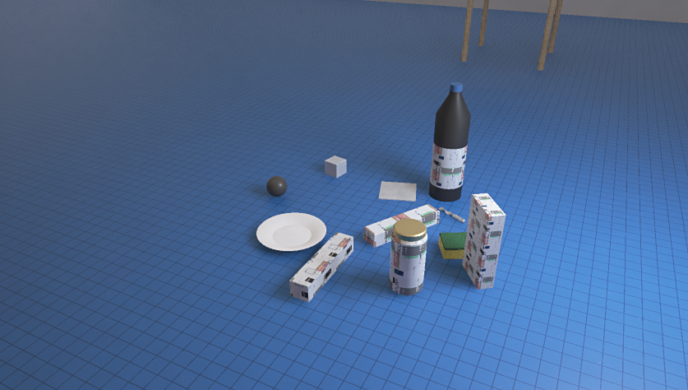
the plate seen at [291, 231] distance from viewpoint ... 1.24 meters.
point [265, 245] distance from viewpoint ... 1.17 meters.
the tile seen at [398, 191] distance from viewpoint ... 1.42 meters.
the box seen at [482, 240] distance from viewpoint ... 1.01 meters.
point [403, 280] distance from viewpoint ... 1.02 meters.
point [621, 183] distance from viewpoint ... 1.46 meters.
depth reading for point [296, 80] ... 2.36 meters.
